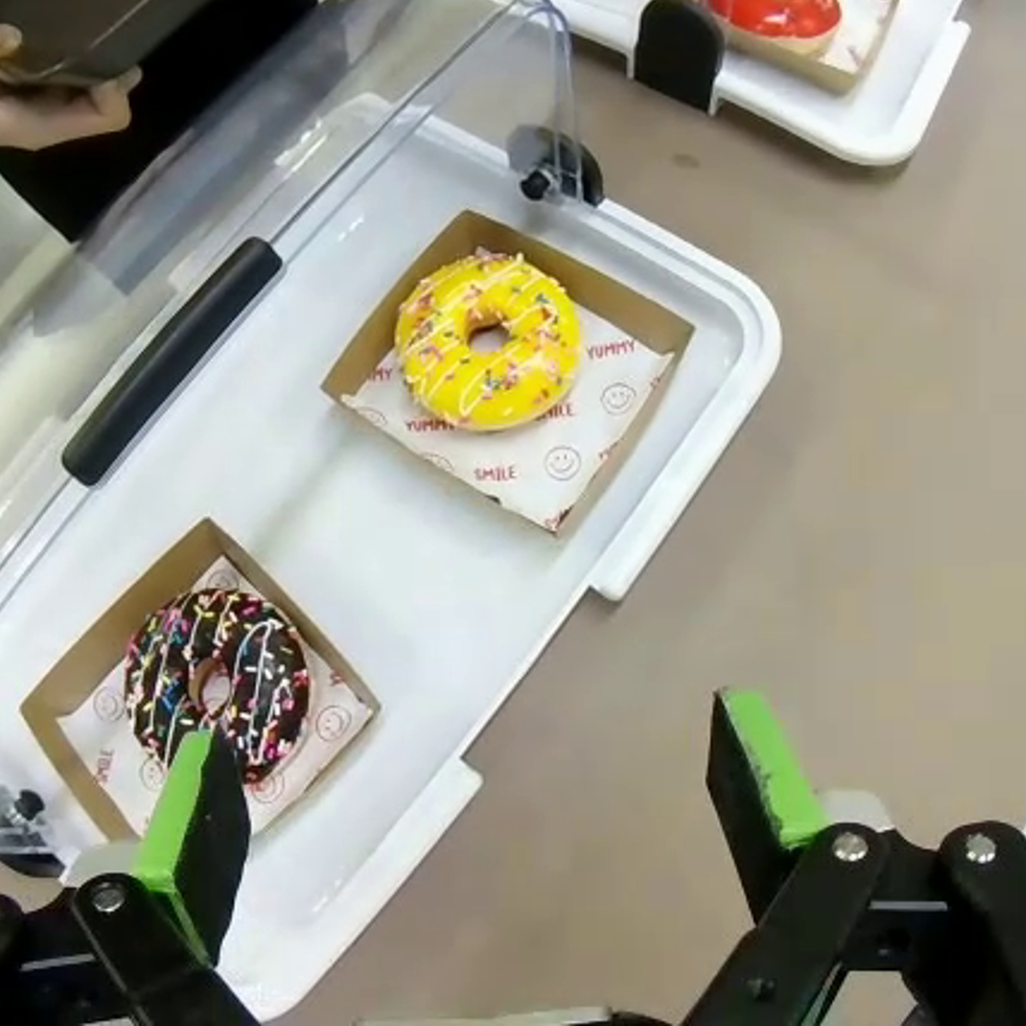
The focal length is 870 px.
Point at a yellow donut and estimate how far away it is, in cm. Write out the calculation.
Position in the image: (472, 391)
Edge pixels: (407, 383), (570, 302)
Size in the image = sqrt((570 - 407)^2 + (383 - 302)^2) = 182 px
Actual size ≈ 9.1 cm
Distance = focal length * actual size / size in the image = 870 * 9.1 / 182 = 43.5 cm
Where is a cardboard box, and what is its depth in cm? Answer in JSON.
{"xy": [96, 654], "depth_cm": 40.5}
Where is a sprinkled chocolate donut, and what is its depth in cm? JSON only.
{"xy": [233, 632], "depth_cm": 37.8}
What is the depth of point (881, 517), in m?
0.405
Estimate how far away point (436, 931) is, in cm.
36.5
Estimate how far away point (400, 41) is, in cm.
31.1
